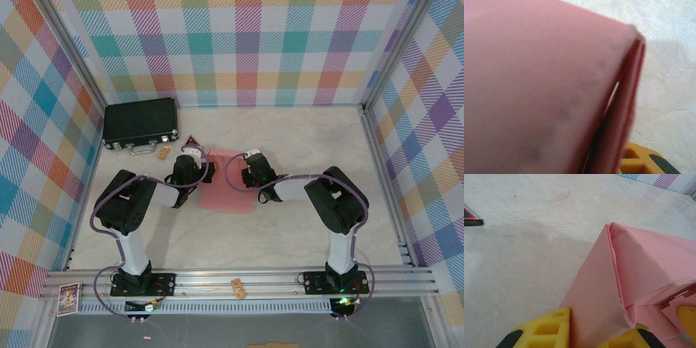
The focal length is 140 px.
Query: how do i move the hand so it points straight at the triangle @ (471,215), left/right and up/down
A rough figure will do.
Result: Left by 110 mm, then up by 51 mm
Query: Relative to the gripper's current aim, how far over and up or down is the paper box @ (623,268)? A rough figure will do.
Result: Right by 23 mm, then up by 37 mm
Query: Moving forward 50 mm along where it's aimed, does the hand stay short of the triangle @ (471,215)? Answer yes or no.
Result: Yes
